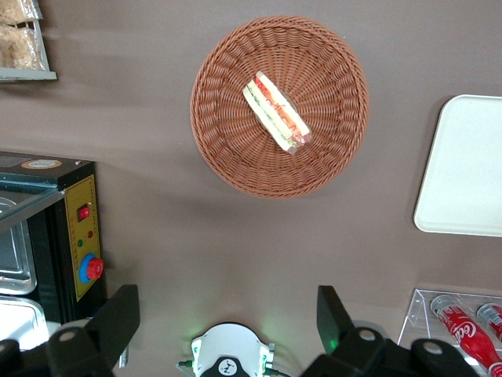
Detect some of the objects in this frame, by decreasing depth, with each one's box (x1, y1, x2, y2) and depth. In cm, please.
- clear plastic bin: [398, 289, 502, 376], 69.6 cm
- white tray: [414, 95, 502, 236], 59.0 cm
- metal tray: [0, 296, 49, 350], 58.5 cm
- red soda bottle: [431, 295, 502, 377], 55.8 cm
- metal tray: [0, 197, 36, 295], 55.6 cm
- light gray rack: [0, 20, 57, 82], 52.6 cm
- black yellow toaster oven: [0, 152, 106, 350], 52.4 cm
- brown wicker basket: [191, 16, 368, 198], 51.5 cm
- packaged bread: [0, 25, 44, 70], 50.9 cm
- packaged bread: [243, 71, 311, 155], 46.7 cm

